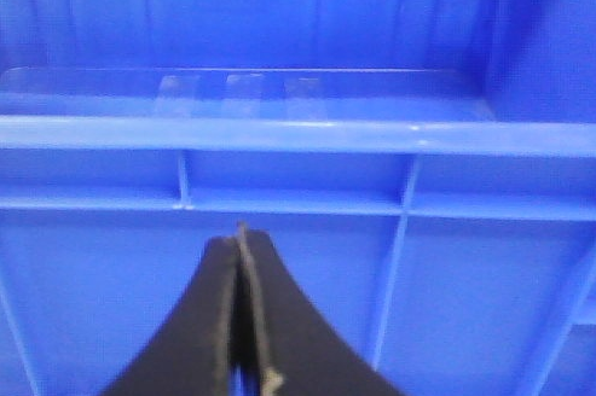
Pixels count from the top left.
[request] Ignoring left-right and up-down, how far ahead of the fingers along the tool axis is the blue crate seen at [103, 70]? (in meters)
[reply] 0.402
[request] In image terms, is the blue crate seen at [103, 70] left of the end effector?
[reply] Yes
